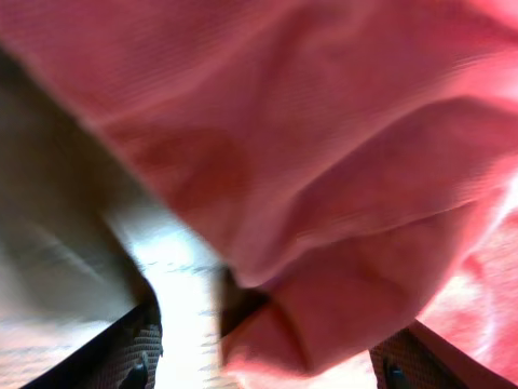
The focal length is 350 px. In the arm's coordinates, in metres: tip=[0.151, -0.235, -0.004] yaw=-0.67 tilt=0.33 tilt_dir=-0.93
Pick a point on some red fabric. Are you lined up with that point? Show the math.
Red fabric: at (364, 135)
Spot straight below the gripper: (262, 319)
Offset right in the image ~ 0.022 m
Offset up in the image ~ 0.051 m
Image right, in the arm's axes = (cos(yaw), sin(yaw)) = (cos(-0.67), sin(-0.67)) = (0.784, -0.621)
Image up, in the arm's axes = (-sin(yaw), cos(yaw)) = (0.621, 0.784)
Move = offset right * image right + offset up * image up = 0.022 * (0.784, -0.621) + 0.051 * (0.621, 0.784) = (0.049, 0.026) m
New position = tip + move = (0.151, -0.235) + (0.049, 0.026) = (0.200, -0.209) m
Distance to move = sqrt(0.049**2 + 0.026**2) = 0.055 m
Lined up (within 0.02 m)? 0.055 >= 0.02, so no
